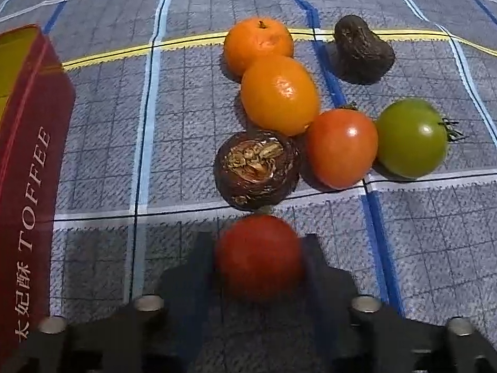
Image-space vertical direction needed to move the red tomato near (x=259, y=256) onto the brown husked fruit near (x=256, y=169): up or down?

up

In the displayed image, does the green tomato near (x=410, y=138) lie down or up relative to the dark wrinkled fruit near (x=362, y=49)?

down

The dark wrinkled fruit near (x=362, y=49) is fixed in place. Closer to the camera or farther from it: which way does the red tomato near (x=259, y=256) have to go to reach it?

farther

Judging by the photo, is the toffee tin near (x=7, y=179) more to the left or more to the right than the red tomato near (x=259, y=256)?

left

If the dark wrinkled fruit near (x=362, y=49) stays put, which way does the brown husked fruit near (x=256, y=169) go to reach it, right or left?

right

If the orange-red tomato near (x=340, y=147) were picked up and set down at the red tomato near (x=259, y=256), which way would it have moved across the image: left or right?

left

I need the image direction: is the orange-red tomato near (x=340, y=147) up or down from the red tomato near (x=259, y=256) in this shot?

up

